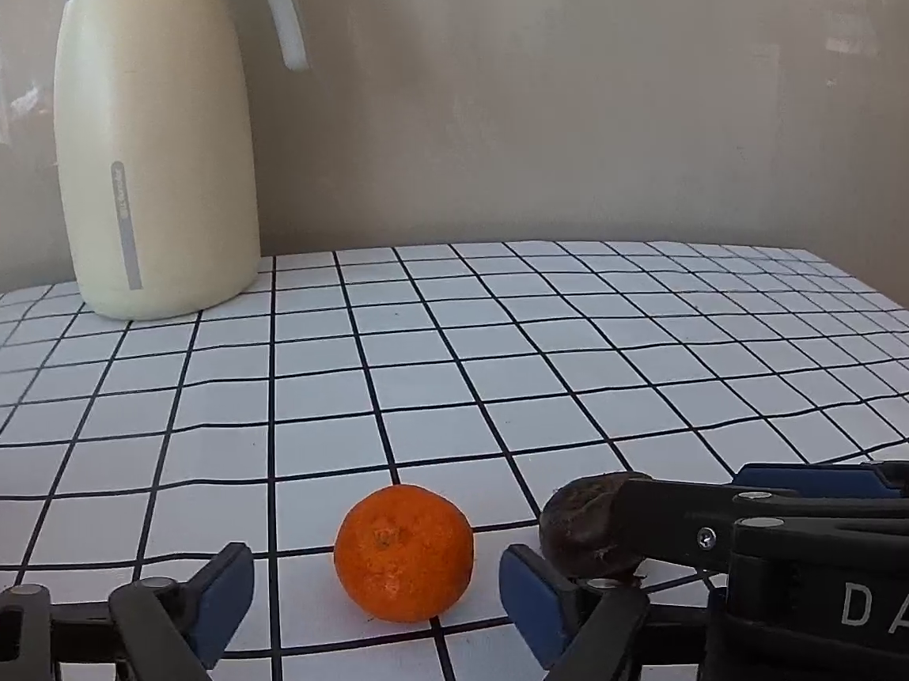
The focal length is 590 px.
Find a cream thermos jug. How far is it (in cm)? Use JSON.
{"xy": [155, 157], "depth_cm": 30.3}
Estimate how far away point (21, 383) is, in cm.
29.5
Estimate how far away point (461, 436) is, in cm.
24.8
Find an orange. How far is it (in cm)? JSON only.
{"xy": [406, 546], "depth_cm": 15.3}
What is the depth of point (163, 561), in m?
0.188
